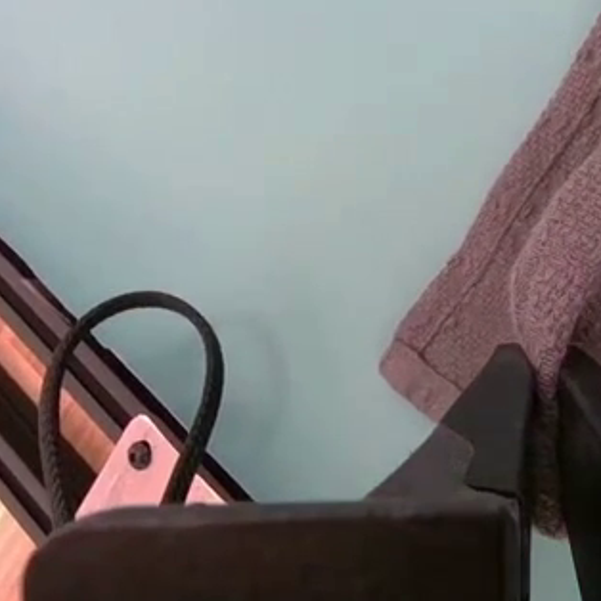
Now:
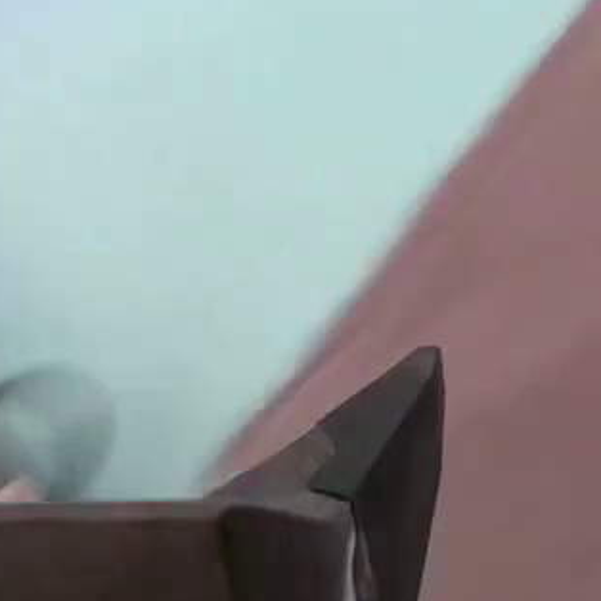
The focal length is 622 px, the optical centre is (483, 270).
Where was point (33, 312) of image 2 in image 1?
[175, 217]
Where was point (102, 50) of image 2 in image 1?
out of view
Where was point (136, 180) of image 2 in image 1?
[256, 51]
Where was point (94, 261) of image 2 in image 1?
[227, 152]
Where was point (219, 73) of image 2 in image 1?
out of view
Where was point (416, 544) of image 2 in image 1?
on the gripper
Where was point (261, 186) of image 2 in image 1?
[401, 34]
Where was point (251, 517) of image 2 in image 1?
on the gripper
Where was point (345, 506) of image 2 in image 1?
on the gripper
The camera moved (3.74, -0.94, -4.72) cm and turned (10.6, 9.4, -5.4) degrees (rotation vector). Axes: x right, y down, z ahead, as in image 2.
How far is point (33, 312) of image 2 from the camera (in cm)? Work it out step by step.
In image 1: (175, 217)
Lens distortion: too large to triangulate
Depth ≈ 27.5 cm
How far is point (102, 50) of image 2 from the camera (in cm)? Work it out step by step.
In image 1: out of view, so can't triangulate
Depth ≈ 30.3 cm
